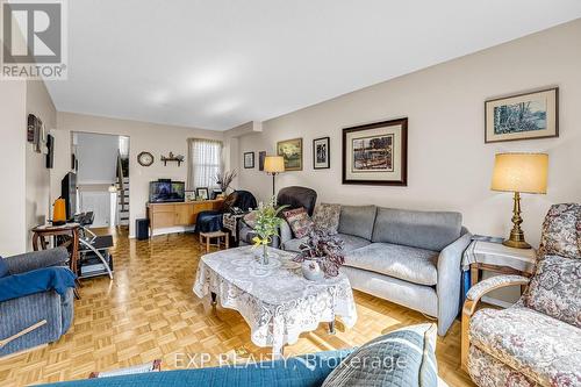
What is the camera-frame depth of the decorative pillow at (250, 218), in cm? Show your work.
Edges: (252, 210), (252, 229)
Physical span across the line of sight ≈ 27.8 cm
Span in the image = 229 - 210 = 19 px
Focal length ≈ 260 px
Depth = focal length * physical span / span in the image = 260 * 27.8 / 19 = 380.4 cm
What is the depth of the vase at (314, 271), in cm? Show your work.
Edges: (301, 271), (323, 271)
Physical span across the line of sight ≈ 15.4 cm
Span in the image = 323 - 301 = 22 px
Depth = focal length * physical span / span in the image = 260 * 15.4 / 22 = 182.0 cm
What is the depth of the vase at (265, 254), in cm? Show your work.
Edges: (265, 244), (265, 264)
Physical span across the line of sight ≈ 16.7 cm
Span in the image = 264 - 244 = 20 px
Depth = focal length * physical span / span in the image = 260 * 16.7 / 20 = 217.1 cm
